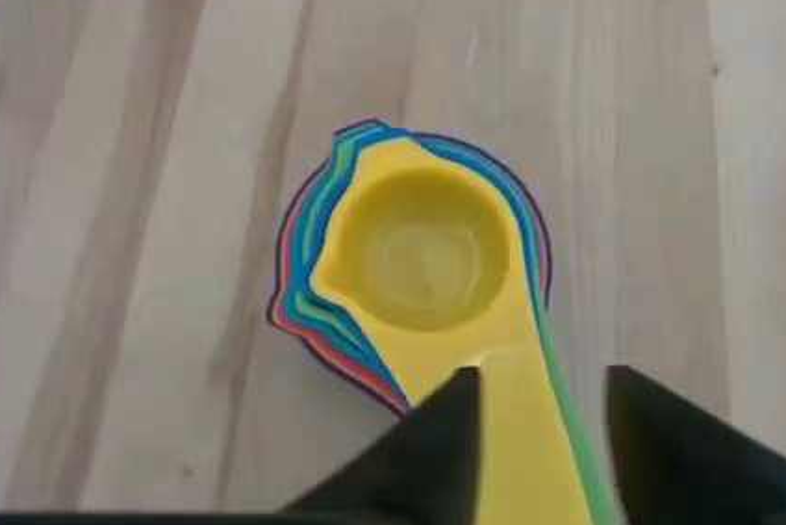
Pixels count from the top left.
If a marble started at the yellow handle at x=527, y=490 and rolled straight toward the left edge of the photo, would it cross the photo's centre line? yes
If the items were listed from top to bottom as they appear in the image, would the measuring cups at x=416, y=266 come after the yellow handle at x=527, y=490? no
